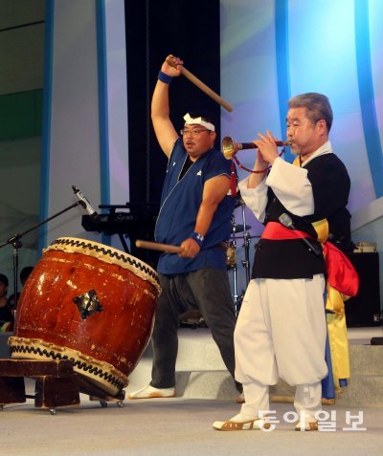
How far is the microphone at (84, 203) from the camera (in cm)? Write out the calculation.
Opposite edges: (71, 186), (96, 217)
True size across the view ≈ 22.5 cm
Apparent size = √((96 − 71)² + (217 − 186)²) = 40 px
Focal length ≈ 1540 px
Depth = focal length × true size ÷ apparent size = 1540 × 22.5 ÷ 40 = 866.2 cm
